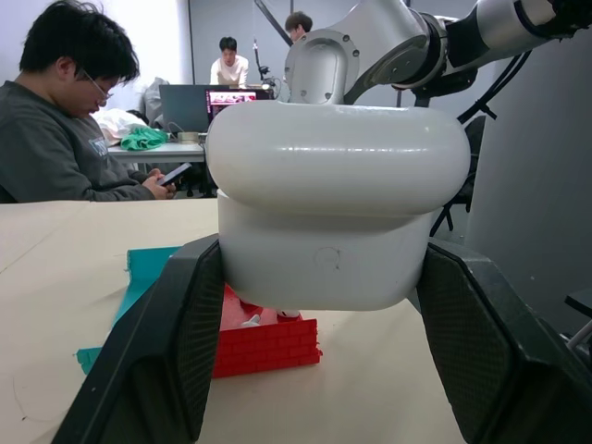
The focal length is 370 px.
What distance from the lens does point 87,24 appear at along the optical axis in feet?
2.76

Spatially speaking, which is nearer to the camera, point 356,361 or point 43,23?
point 356,361

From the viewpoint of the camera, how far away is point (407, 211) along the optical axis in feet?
0.24

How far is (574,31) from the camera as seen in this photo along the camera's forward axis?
27.8cm

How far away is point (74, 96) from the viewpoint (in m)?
0.87

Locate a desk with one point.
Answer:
(177, 149)

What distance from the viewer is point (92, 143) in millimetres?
895

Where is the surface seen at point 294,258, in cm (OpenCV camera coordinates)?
(0.0, 0.8, 8.4)

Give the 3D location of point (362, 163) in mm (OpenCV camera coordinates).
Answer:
(13, -12, 70)

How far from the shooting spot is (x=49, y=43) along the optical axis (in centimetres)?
83.3

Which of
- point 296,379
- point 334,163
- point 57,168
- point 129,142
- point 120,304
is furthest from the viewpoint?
point 129,142

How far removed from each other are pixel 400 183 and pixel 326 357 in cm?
21.5

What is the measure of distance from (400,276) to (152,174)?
1040 mm

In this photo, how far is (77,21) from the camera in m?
0.84

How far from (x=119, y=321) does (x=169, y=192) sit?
3.155 feet

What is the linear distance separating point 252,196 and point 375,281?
3.5 cm

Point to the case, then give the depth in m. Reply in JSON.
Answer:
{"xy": [338, 217], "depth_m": 0.080}

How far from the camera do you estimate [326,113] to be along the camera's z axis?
74 millimetres

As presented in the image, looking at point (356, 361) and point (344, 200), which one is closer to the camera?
point (344, 200)
